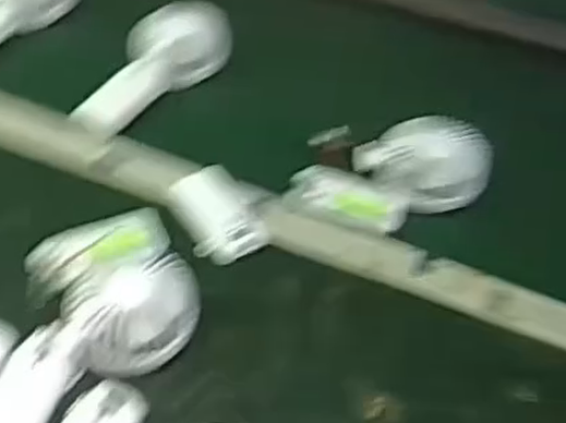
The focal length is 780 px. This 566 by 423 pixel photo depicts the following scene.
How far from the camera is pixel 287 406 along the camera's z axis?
1.729 feet

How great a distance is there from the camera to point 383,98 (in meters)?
0.646

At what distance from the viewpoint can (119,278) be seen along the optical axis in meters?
0.545

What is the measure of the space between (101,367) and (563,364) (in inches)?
12.52

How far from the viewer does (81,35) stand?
3.651 feet

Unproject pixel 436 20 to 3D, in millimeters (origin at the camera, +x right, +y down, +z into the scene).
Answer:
(116, -145, 601)

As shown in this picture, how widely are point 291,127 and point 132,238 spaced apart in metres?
0.188

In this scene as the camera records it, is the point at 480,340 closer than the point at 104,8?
Yes

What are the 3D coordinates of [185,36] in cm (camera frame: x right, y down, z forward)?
(-10.0, -18.1, 80.1)

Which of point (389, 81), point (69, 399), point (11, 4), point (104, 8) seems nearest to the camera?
point (69, 399)

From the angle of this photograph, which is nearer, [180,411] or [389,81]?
[180,411]

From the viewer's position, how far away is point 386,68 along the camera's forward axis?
2.100ft

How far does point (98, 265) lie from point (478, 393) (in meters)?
0.285

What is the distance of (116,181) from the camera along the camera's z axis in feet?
2.239

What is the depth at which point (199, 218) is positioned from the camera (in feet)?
2.134

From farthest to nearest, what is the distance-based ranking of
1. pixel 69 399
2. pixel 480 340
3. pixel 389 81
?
pixel 389 81 → pixel 480 340 → pixel 69 399

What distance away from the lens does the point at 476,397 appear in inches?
21.80

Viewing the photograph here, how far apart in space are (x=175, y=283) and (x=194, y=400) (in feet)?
0.271

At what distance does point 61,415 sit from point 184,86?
1.298ft

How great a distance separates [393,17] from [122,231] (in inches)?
10.86

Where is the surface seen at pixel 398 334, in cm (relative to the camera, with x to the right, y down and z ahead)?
(8.7, 9.3, 59.9)

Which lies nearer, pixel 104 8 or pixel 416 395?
pixel 416 395

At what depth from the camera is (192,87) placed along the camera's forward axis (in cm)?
80.1
